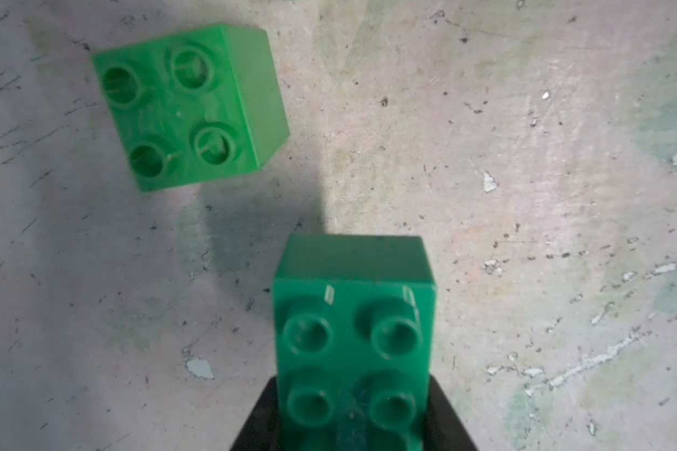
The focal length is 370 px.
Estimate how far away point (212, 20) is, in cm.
11.0
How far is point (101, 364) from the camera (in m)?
0.15
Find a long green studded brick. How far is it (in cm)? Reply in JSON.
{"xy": [353, 286], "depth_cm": 7.1}
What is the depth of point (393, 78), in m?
0.11
